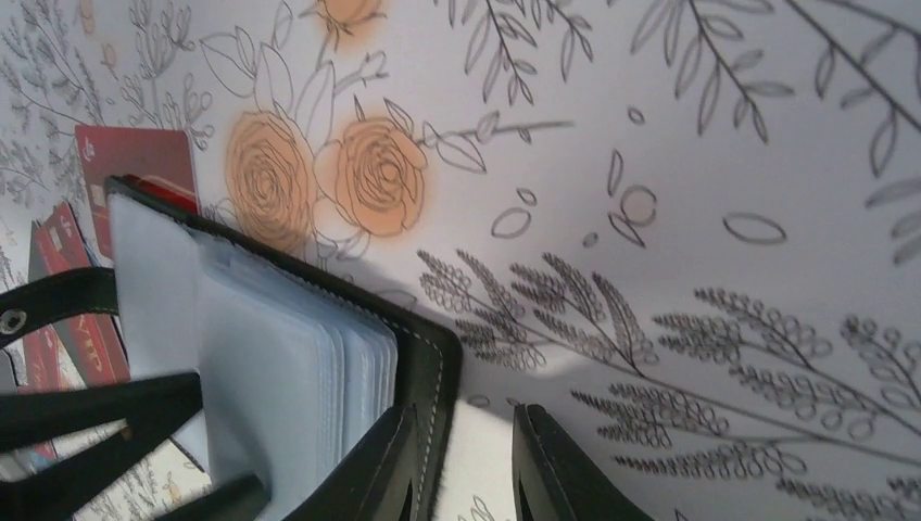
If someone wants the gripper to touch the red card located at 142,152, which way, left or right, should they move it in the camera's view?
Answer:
left
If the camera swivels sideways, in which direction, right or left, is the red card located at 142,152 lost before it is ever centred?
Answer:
right
